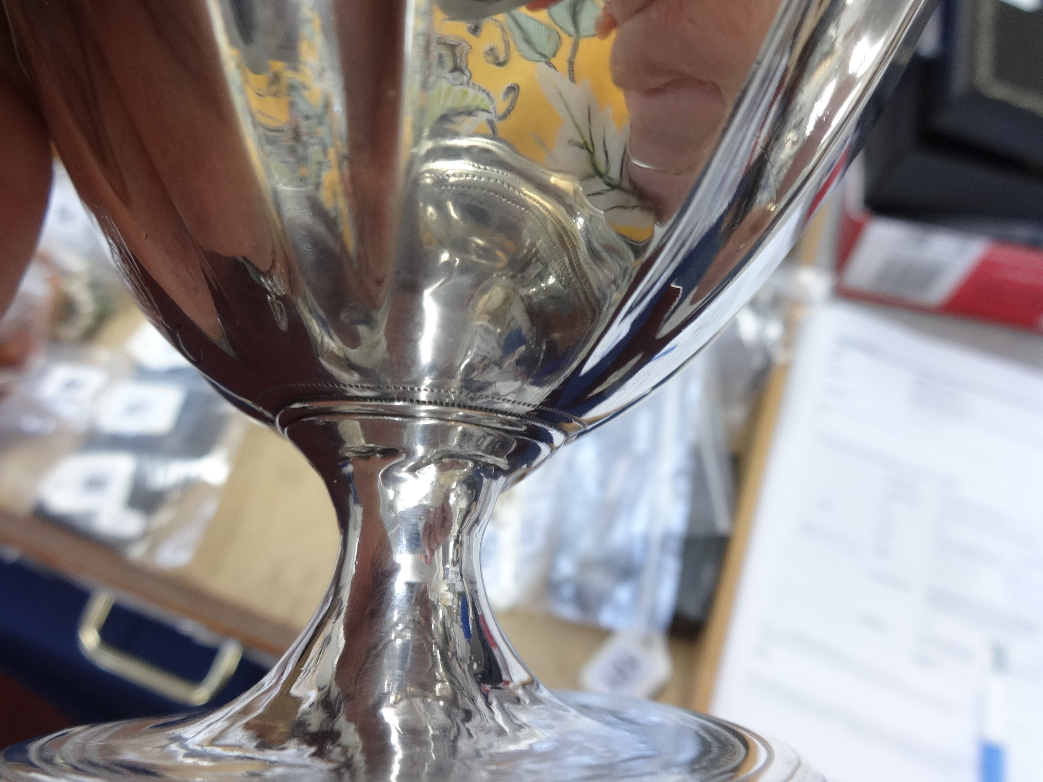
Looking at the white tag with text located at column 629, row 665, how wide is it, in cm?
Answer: About 2.1 cm.
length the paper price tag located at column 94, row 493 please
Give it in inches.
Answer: It's 1.5 in long.
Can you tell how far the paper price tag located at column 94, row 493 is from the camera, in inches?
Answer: 14.0 in from the camera.
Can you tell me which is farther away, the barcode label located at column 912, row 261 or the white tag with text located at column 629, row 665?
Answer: Probably the barcode label.
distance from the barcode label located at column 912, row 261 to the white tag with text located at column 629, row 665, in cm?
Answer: My estimate is 20.1 cm.
